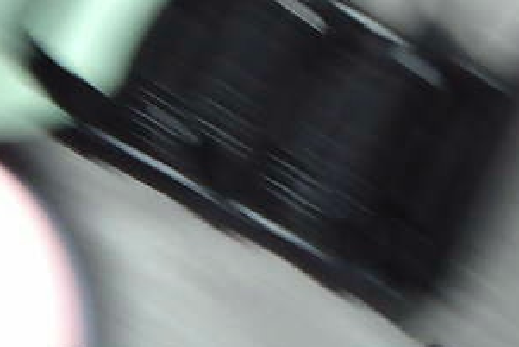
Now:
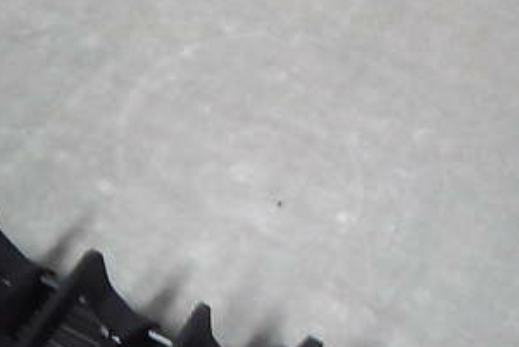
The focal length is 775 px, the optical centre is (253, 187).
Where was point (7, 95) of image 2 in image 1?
out of view
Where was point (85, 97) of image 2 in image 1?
out of view
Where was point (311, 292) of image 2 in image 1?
out of view
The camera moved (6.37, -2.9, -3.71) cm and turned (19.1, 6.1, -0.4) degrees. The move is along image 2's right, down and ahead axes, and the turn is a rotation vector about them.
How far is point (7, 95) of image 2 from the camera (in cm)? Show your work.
Match in image 1: out of view, so can't triangulate
Depth ~ 51.0 cm
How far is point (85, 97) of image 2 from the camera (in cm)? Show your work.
Match in image 1: out of view, so can't triangulate
Depth ~ 51.3 cm
